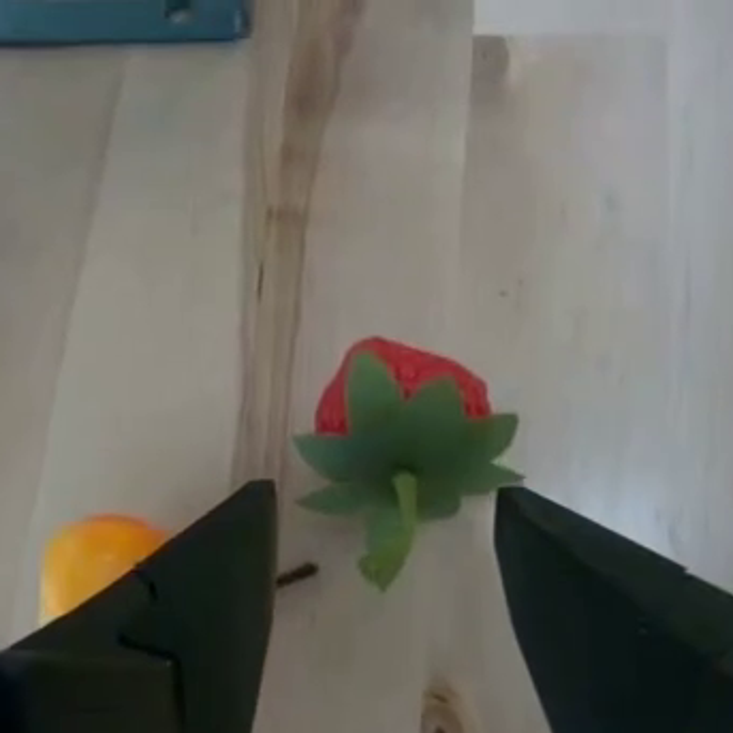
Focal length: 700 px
Gust hitting the small orange fruit at (97,548) on its outward-facing side: would it move left or right in the photo? Right
Suppose the small orange fruit at (97,548) and the red strawberry at (407,441) swapped positions. From the camera's view, which side of the red strawberry at (407,441) would the small orange fruit at (97,548) sit on, left or right? Right
